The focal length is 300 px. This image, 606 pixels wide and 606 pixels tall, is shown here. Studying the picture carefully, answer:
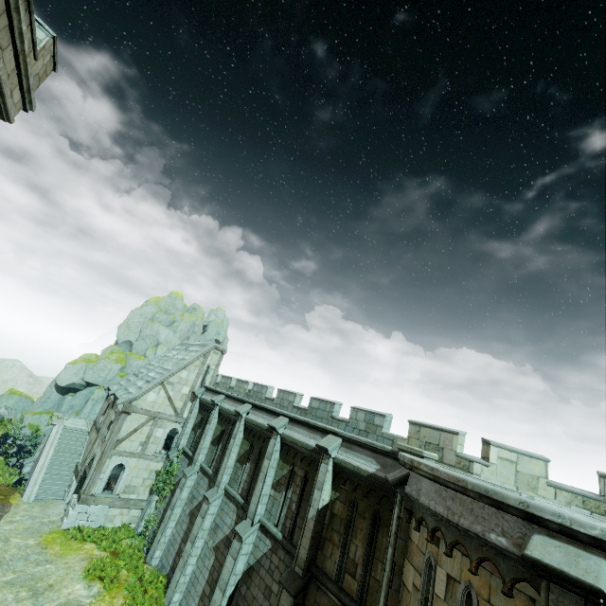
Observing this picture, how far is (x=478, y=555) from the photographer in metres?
5.42

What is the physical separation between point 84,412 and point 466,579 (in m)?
36.0

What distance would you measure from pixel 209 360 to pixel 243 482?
36.9ft

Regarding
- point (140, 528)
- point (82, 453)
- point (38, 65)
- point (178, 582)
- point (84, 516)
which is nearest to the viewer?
point (38, 65)

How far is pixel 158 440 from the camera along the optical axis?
71.8 ft

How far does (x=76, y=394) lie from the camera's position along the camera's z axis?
32656 mm

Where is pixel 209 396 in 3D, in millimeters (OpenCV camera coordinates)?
(-6916, 6916, 22469)

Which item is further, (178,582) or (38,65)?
(178,582)

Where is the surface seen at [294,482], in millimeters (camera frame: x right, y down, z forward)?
(-388, 7740, 13070)

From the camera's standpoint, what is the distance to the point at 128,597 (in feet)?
46.7

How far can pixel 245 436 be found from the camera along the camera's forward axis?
17.1 metres

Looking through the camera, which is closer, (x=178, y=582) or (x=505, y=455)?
(x=505, y=455)

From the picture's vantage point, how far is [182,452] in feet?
72.2

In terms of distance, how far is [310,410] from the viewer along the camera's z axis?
19234 mm

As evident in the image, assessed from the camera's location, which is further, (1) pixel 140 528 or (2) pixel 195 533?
(1) pixel 140 528

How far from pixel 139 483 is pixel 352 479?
57.5 feet

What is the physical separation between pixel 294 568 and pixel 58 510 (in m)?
18.8

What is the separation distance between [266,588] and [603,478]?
1291 cm

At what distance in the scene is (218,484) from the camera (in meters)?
16.4

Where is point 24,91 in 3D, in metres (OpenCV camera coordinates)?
(-6.55, -4.97, 7.11)

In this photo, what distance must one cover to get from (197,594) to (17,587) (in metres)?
7.79

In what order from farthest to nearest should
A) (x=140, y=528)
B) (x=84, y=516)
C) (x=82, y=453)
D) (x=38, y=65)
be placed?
(x=82, y=453)
(x=140, y=528)
(x=84, y=516)
(x=38, y=65)

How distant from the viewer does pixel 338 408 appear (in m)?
18.1
